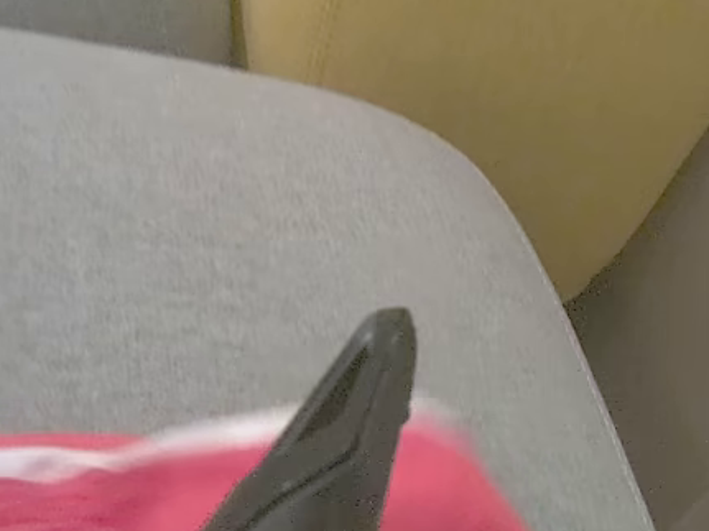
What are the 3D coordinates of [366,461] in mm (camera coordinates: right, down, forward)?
(1, 21, 91)

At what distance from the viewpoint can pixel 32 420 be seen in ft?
0.713

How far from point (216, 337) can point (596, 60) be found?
0.303 metres

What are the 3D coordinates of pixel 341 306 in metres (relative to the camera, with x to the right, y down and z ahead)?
(-0.003, 0.013, 0.273)

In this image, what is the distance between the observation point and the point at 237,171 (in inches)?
12.14

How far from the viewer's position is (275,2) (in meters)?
0.487

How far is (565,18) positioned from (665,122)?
0.378 feet

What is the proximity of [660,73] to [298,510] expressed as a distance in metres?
0.448

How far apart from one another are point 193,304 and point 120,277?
0.021m

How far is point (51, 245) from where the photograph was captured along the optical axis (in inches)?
10.15

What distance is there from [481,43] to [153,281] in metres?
0.254

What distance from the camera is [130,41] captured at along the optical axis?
459 mm

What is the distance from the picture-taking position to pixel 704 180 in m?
0.552

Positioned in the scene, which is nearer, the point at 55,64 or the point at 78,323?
the point at 78,323

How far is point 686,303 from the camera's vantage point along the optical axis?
1.913 feet

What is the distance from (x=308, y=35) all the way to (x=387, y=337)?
1.281 ft

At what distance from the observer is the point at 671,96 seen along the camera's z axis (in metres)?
0.481

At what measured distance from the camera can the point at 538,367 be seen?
28.4 centimetres

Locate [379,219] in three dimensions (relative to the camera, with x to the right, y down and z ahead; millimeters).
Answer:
(10, -17, 313)
